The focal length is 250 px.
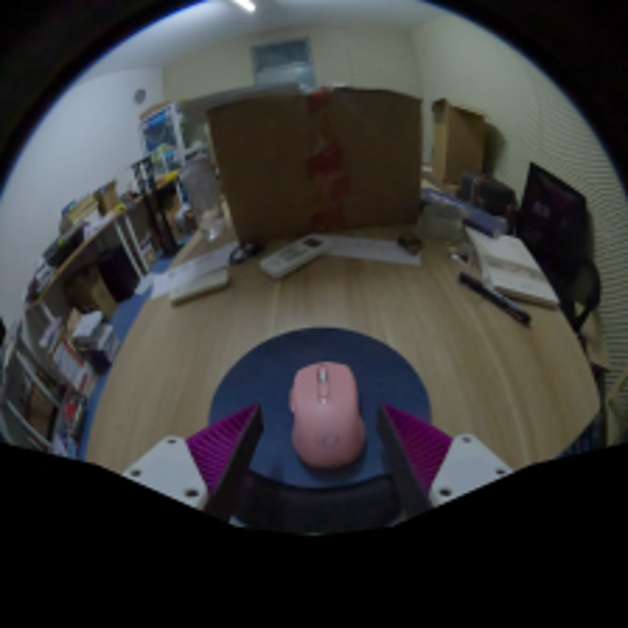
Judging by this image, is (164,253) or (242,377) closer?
(242,377)

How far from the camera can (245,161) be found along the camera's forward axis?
0.37 meters

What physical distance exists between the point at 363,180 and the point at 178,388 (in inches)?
18.63

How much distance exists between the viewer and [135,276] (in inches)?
69.51

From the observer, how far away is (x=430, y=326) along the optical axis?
0.29m

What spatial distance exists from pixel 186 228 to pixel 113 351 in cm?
168.7

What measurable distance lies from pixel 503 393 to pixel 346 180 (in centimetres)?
44.0

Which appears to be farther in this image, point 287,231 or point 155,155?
point 155,155

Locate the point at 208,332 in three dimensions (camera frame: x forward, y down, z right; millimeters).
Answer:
(329, 27, -151)

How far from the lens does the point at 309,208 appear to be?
45.9 centimetres

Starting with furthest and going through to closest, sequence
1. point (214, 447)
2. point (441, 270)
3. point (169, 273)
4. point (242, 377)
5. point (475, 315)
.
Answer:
point (169, 273), point (441, 270), point (475, 315), point (242, 377), point (214, 447)

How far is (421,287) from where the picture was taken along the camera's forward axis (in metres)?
0.35

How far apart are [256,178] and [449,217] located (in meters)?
0.40

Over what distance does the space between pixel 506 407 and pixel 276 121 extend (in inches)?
21.26

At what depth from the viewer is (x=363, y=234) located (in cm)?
48.4

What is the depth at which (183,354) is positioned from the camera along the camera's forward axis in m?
0.30

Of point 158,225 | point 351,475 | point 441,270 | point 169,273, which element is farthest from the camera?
point 158,225

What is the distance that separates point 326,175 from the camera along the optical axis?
1.353 ft

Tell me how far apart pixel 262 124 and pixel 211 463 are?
0.47 meters

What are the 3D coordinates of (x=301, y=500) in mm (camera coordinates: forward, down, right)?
(156, 153, -11)

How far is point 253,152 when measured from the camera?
36.3 cm

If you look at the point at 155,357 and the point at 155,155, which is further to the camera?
the point at 155,155

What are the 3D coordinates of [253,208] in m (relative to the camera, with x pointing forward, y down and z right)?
(0.442, -0.205, -0.119)
